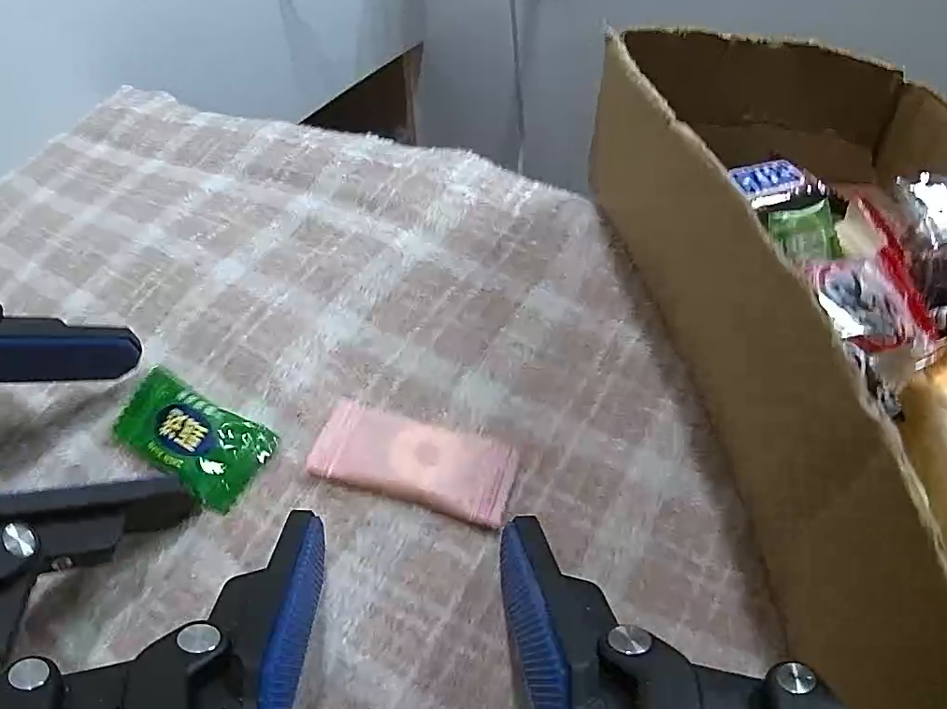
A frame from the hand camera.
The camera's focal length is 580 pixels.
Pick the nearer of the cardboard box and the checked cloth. the cardboard box
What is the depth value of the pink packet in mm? 134 millimeters
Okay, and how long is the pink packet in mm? 49 millimeters
